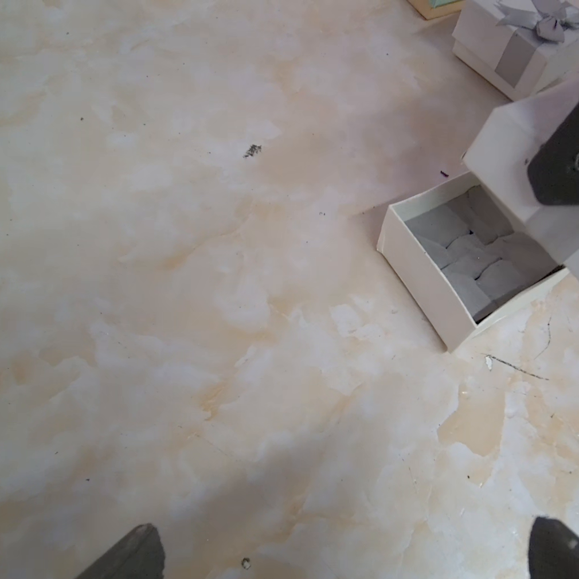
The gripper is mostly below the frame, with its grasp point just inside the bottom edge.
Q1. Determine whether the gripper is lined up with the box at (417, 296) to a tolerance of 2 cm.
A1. Nope.

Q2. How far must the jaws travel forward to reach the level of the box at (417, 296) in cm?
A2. ~13.0 cm.

